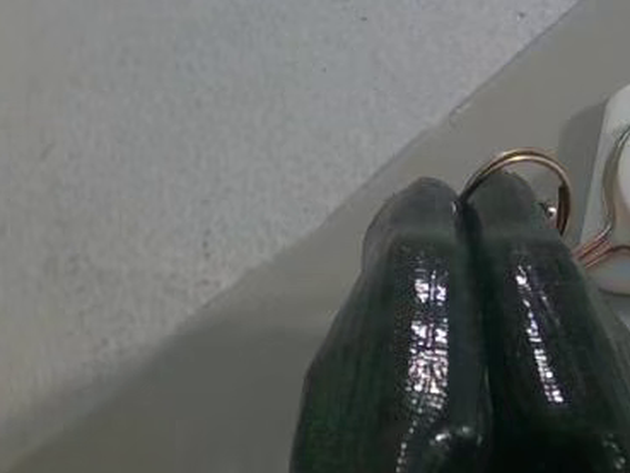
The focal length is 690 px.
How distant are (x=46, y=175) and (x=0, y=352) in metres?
0.056

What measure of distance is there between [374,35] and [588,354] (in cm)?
12.4

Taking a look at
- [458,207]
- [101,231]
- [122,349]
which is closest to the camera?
[458,207]

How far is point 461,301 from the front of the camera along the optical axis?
0.068 meters

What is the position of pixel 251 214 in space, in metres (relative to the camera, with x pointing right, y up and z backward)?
(-0.015, 0.005, -0.168)

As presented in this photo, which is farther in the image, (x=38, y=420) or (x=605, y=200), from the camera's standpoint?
(x=38, y=420)

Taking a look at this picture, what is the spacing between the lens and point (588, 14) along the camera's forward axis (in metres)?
0.134

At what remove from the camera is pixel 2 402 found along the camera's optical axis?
7.52 inches

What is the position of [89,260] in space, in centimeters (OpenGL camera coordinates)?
(-6.0, -0.6, -19.5)

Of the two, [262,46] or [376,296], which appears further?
[262,46]

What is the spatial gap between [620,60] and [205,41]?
12.5cm

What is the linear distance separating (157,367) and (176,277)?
0.86 inches

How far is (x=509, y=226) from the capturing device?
78 millimetres

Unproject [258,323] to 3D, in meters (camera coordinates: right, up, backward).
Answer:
(-0.012, -0.018, -0.153)

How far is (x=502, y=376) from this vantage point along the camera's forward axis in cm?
6.3

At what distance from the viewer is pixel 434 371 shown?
61 mm

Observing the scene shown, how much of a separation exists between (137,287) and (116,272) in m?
0.010

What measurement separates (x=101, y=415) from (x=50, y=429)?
0.017m

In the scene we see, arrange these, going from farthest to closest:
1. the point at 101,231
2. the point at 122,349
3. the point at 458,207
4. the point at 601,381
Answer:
the point at 101,231, the point at 122,349, the point at 458,207, the point at 601,381

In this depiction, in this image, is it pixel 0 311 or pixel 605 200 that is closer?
pixel 605 200

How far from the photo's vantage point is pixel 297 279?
0.496ft

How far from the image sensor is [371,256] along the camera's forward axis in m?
0.078

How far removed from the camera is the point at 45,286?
20.1 centimetres
